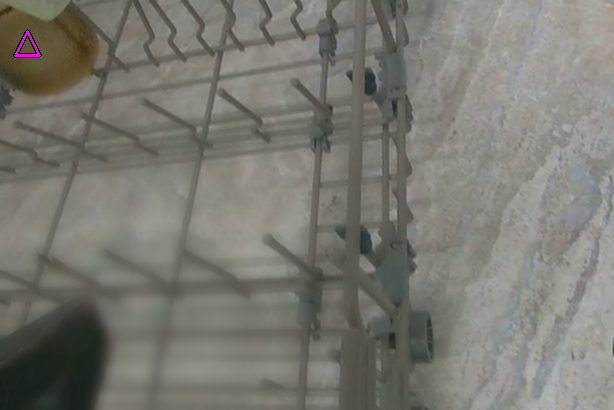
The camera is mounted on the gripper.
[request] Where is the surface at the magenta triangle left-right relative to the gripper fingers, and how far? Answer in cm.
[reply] 22.6 left
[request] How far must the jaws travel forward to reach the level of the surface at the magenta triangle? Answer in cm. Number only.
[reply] 27.6
